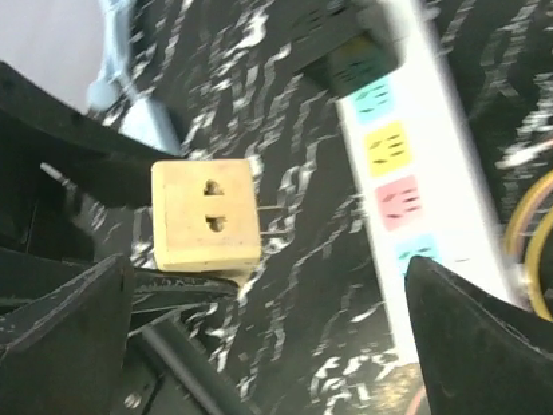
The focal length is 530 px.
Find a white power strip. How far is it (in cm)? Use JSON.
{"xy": [411, 153], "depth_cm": 36.1}
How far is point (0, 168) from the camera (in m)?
0.211
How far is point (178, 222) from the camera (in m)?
0.220
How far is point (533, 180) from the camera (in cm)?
33.6
